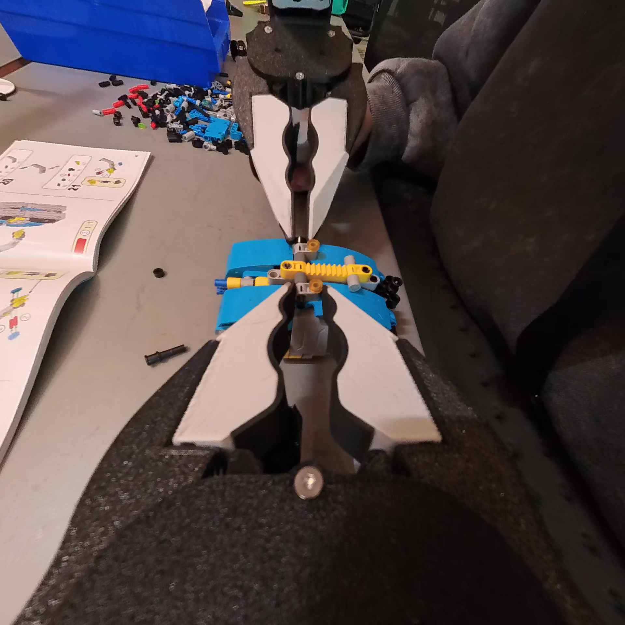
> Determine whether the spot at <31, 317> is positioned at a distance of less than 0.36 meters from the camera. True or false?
true
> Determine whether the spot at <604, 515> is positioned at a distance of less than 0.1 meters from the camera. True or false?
false
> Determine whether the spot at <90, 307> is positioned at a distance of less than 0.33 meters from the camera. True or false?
true
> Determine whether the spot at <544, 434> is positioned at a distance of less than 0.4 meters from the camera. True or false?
true
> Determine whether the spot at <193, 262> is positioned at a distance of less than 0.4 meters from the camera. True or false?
true
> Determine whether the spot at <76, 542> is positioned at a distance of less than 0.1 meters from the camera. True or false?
true
